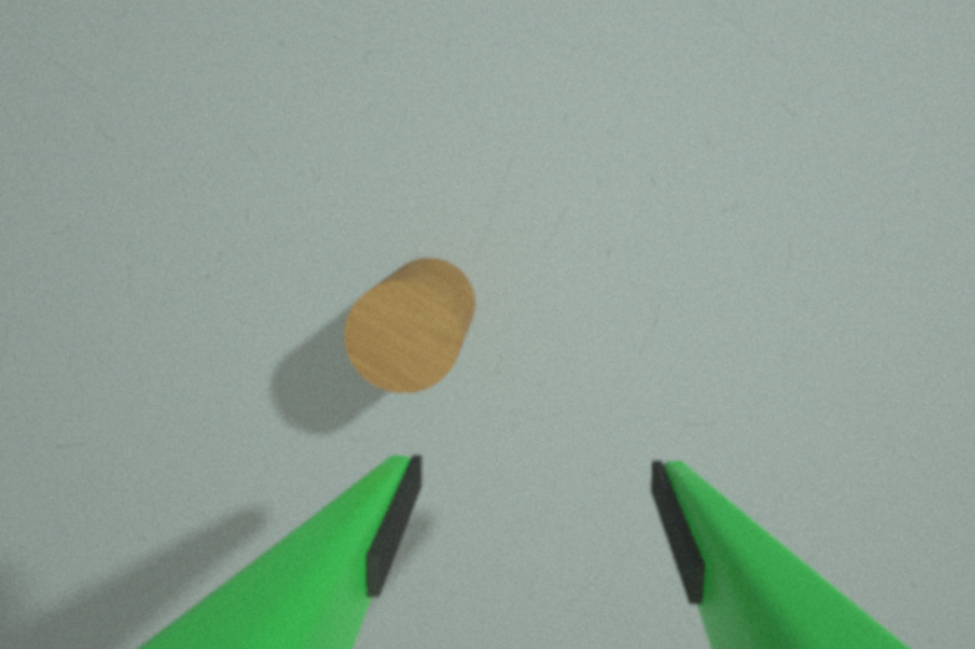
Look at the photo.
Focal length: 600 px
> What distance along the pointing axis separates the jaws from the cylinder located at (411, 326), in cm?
3.1 centimetres
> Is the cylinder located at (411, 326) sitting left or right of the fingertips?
left
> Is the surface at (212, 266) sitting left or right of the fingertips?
left
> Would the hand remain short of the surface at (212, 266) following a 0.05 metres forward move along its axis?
yep
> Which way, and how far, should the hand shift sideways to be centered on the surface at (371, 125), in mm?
left 53 millimetres
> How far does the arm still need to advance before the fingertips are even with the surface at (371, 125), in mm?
74 millimetres
